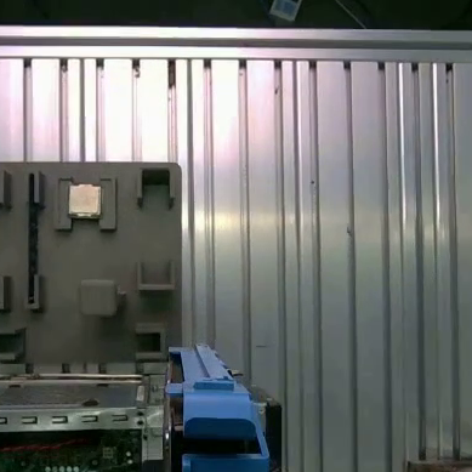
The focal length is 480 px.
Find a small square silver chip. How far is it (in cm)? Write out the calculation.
Location: (85, 197)
Edge pixels: (84, 185), (84, 217)
Span in pixels = 217 - 185 = 32 px
True span ≈ 3.5 cm
Depth = focal length · true span / span in pixels = 480 · 3.5 / 32 = 52.5 cm
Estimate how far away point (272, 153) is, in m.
0.541
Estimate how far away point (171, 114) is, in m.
0.537
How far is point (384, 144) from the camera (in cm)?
54.7
